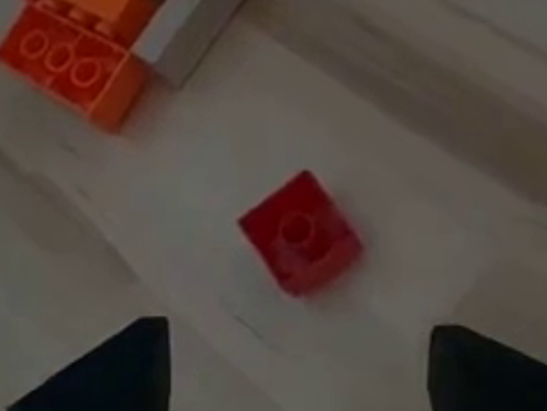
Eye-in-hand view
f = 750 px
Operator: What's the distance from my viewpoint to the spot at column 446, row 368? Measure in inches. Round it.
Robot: 4
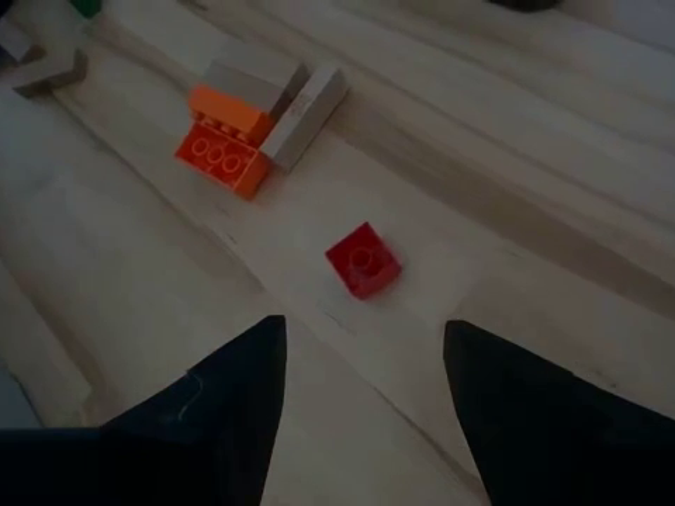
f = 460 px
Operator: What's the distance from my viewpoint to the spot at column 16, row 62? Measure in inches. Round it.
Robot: 18
